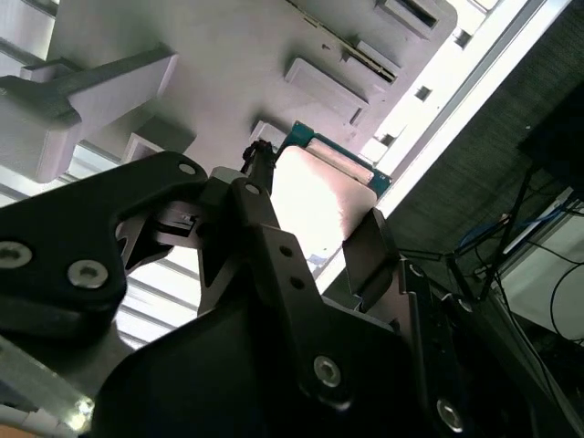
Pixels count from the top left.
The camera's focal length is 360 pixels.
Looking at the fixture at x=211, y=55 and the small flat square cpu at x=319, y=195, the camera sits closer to the small flat square cpu.
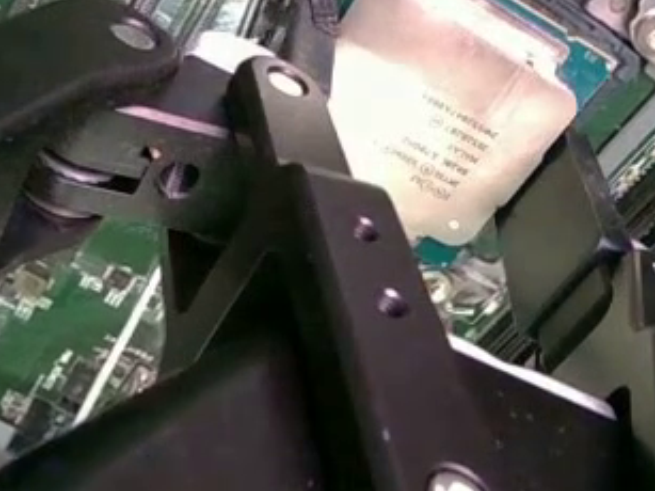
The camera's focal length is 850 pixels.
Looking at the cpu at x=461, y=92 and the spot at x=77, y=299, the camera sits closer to the cpu at x=461, y=92.
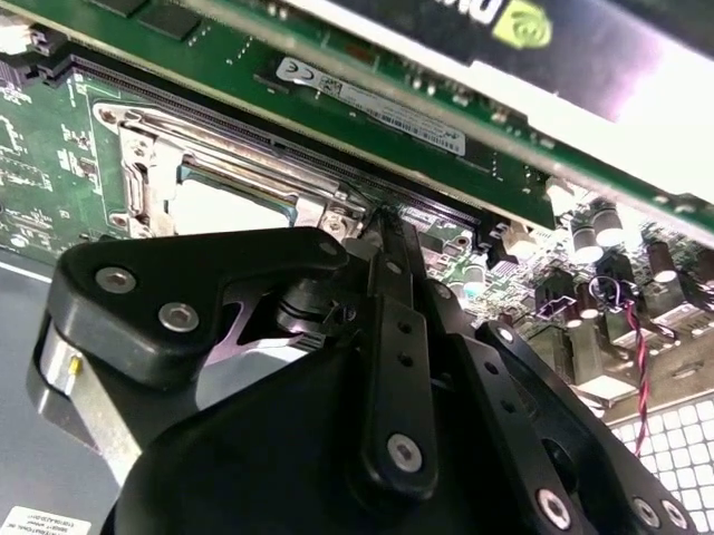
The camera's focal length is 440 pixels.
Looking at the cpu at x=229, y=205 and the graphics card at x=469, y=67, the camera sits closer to the graphics card.
